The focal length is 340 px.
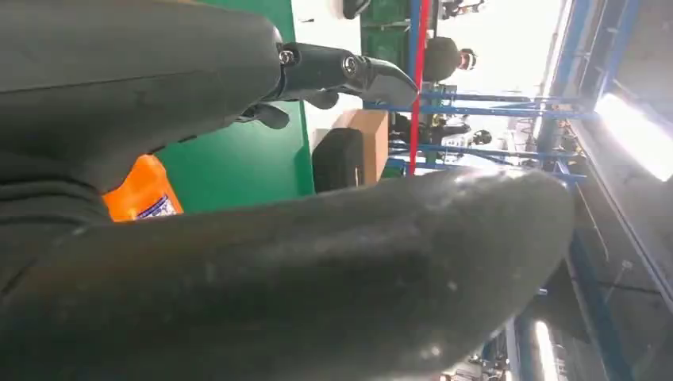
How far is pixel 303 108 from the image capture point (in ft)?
2.83
